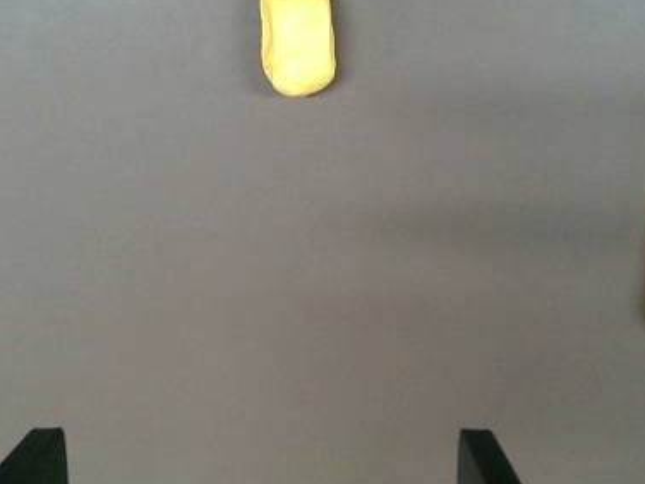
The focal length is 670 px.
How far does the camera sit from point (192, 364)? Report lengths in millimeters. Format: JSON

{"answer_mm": 625}

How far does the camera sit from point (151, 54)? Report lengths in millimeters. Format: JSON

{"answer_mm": 539}

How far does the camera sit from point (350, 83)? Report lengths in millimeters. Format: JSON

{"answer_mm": 549}

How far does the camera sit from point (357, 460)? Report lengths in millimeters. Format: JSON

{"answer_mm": 659}

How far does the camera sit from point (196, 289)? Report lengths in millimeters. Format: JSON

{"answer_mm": 602}

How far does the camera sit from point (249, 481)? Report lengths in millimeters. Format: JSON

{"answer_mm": 665}

